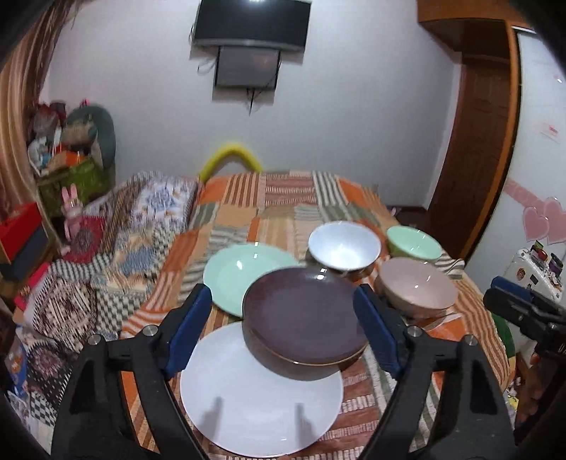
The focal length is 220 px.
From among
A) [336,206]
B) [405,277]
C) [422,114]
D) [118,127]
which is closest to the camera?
[405,277]

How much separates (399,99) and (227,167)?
1557mm

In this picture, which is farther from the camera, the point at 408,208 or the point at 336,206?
the point at 408,208

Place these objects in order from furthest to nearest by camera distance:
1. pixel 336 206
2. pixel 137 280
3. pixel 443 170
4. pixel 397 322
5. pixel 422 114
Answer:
pixel 443 170 → pixel 422 114 → pixel 336 206 → pixel 137 280 → pixel 397 322

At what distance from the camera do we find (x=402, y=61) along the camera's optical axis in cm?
124.0

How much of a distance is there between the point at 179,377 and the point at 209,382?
0.047 m

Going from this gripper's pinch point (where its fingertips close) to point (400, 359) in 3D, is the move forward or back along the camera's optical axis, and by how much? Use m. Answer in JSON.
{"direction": "back", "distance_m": 0.070}

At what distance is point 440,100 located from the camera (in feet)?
4.936

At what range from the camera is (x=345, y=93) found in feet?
4.451

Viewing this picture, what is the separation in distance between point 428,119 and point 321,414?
93.88 inches

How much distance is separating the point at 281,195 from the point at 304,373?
0.604m

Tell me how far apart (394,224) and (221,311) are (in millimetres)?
640

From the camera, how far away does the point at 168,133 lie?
1.235 meters

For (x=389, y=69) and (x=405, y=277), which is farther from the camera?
(x=389, y=69)

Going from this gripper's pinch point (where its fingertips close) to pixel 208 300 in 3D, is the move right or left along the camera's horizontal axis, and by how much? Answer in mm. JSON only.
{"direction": "left", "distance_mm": 39}

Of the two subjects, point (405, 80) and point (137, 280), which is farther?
point (405, 80)

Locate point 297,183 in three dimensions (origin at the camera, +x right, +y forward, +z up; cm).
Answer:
(5.2, 80.3, 17.0)

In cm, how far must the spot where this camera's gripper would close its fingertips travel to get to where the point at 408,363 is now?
8.7

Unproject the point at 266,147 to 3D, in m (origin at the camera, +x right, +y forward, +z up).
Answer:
(-0.125, 1.476, 0.579)

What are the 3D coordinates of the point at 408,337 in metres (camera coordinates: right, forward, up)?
(0.049, 0.067, -0.042)

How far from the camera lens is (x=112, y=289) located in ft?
1.332

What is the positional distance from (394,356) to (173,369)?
0.082 metres

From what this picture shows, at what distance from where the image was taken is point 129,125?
1.102m

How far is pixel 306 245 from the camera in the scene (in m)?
0.489

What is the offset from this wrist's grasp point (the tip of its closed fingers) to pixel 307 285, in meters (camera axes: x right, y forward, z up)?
(0.039, 0.220, -0.059)

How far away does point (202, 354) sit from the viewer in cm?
23.6

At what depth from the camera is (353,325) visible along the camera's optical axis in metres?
0.282
